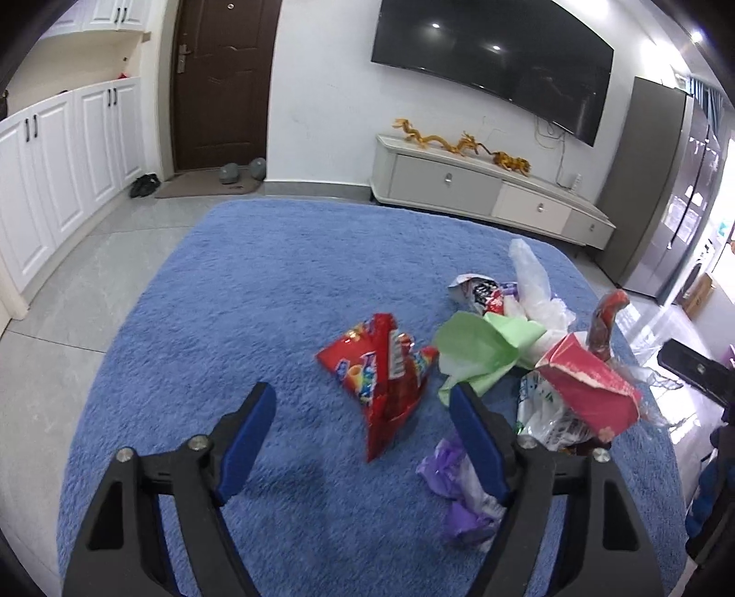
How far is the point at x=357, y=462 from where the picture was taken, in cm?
14.2 centimetres

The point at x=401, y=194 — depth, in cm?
125.8 centimetres

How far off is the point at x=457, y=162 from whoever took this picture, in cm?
114.1 centimetres

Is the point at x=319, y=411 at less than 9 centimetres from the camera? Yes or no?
no

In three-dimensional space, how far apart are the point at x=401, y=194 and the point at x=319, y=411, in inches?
49.9 inches

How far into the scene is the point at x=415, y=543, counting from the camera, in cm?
10.9 centimetres

